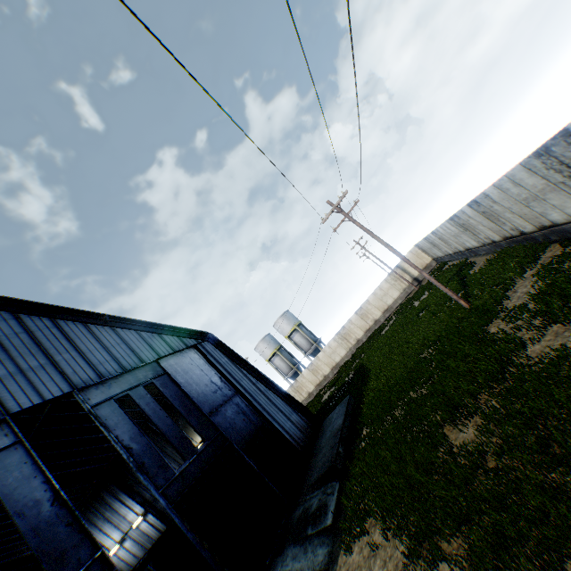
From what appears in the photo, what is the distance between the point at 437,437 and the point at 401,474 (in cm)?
174

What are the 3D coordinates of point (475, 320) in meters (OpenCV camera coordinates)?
(8.57, 1.59, 12.84)

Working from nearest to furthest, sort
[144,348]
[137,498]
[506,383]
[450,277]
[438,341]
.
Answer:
[506,383]
[438,341]
[144,348]
[450,277]
[137,498]

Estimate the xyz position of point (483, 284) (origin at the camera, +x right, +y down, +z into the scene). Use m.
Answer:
(11.13, -0.08, 16.08)

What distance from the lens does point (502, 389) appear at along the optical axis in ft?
27.1

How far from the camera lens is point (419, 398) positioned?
40.3 feet

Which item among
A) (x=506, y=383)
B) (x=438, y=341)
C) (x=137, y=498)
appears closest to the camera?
(x=506, y=383)

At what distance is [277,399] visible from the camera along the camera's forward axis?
70.1 ft

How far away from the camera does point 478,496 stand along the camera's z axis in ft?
19.4

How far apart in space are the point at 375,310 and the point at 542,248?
87.9 ft

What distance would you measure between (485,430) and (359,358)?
83.9 feet

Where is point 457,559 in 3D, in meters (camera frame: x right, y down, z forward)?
(3.40, 5.42, 5.64)

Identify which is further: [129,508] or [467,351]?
[129,508]

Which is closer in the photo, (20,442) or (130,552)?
(20,442)

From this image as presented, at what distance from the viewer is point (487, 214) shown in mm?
14844

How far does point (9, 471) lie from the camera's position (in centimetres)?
877

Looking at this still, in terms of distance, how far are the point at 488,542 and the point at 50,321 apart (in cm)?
1814

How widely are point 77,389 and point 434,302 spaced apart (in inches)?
881

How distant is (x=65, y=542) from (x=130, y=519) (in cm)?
2447

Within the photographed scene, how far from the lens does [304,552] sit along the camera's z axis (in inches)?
412

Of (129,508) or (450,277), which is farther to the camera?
(129,508)

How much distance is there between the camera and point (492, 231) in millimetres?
16250

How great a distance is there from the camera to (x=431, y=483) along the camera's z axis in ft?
25.4
